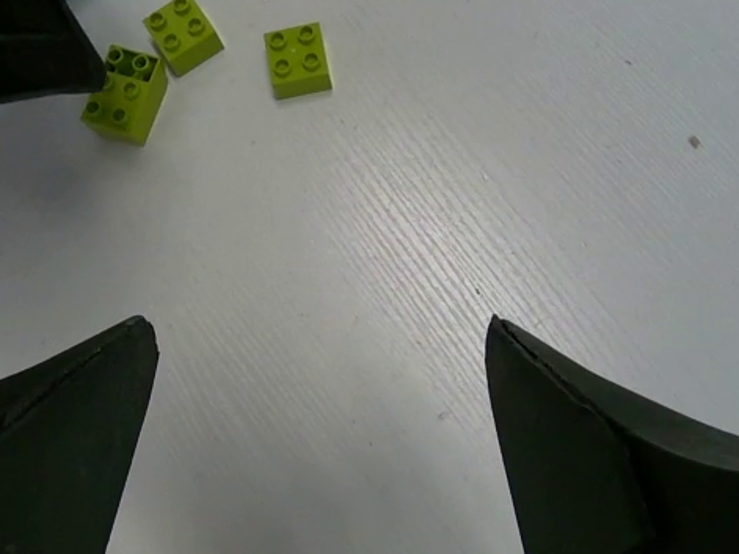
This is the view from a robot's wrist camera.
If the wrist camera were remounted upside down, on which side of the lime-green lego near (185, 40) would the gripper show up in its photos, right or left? left
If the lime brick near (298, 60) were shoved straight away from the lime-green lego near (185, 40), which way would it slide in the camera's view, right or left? right
